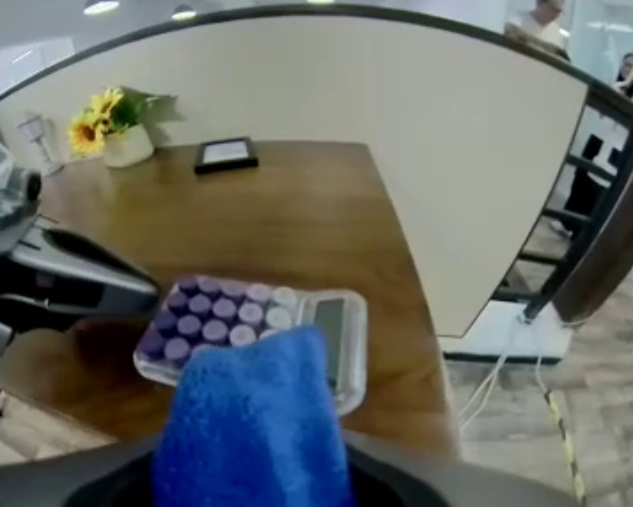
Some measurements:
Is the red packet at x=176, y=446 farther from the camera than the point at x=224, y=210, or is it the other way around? I can't see the red packet here.
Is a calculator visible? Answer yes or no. yes
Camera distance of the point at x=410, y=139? It's 588 millimetres away.
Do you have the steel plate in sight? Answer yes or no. no
